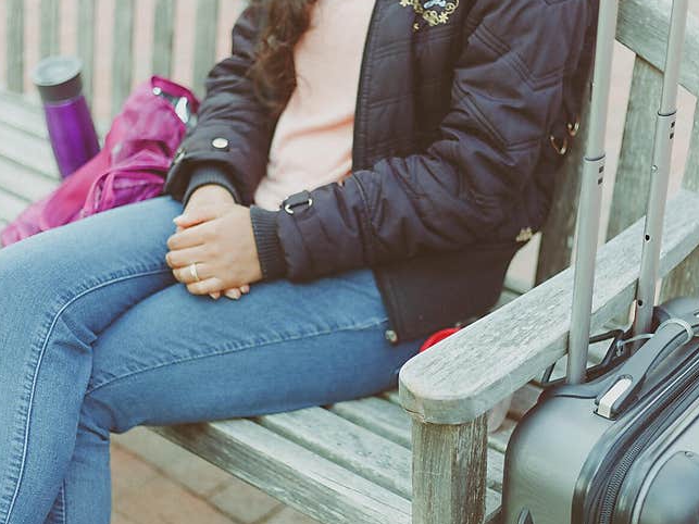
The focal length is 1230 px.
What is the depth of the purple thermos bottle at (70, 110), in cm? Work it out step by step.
Opposite edges: (51, 56), (80, 167)
Real size ≈ 24.3 cm
Apparent size = √((80 - 51)² + (167 - 56)²) = 115 px
Distance = focal length · real size / apparent size = 1230 · 24.3 / 115 = 259.9 cm
